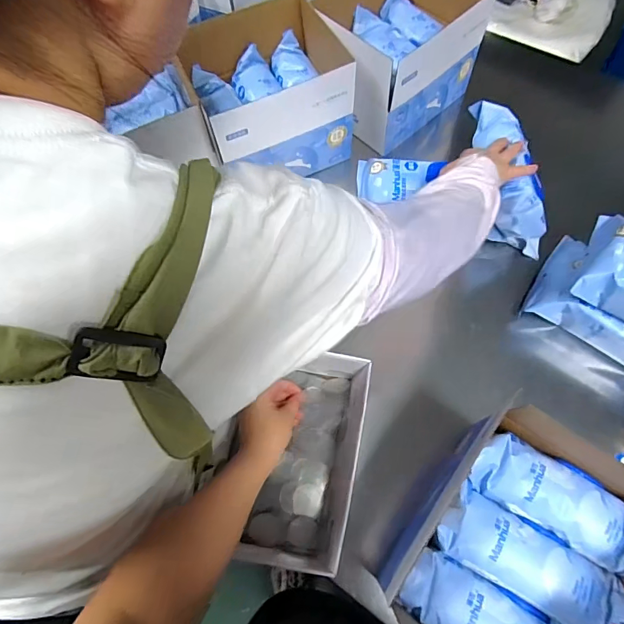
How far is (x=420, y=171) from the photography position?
70.5 centimetres

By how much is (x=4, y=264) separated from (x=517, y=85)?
1.22 metres

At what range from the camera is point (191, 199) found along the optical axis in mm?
209

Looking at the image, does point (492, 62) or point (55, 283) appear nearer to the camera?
point (55, 283)

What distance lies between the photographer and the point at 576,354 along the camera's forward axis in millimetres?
682

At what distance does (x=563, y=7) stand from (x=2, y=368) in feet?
5.00

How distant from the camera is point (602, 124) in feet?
5.53

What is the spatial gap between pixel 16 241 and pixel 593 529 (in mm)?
573

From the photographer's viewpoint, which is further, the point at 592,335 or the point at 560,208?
the point at 560,208

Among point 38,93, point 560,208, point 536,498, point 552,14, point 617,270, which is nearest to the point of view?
point 38,93

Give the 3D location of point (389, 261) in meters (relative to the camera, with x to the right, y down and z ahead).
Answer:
(0.061, -0.040, 0.331)

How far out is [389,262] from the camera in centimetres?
33.2

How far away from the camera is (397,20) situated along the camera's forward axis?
0.79 m

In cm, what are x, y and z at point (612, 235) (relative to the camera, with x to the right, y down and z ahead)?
(41.5, -10.5, 58.2)

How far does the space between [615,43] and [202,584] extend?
1967 millimetres

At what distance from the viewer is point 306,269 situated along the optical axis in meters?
0.25

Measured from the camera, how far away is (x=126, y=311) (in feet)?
0.63

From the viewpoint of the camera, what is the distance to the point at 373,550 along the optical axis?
1.895 feet

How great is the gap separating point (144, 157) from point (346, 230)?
131 mm

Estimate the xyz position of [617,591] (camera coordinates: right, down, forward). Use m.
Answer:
(0.314, 0.287, 0.440)

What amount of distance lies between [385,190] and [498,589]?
1.803ft

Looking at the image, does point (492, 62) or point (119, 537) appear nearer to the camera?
point (119, 537)

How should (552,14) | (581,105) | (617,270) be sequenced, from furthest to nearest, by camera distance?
1. (581,105)
2. (552,14)
3. (617,270)
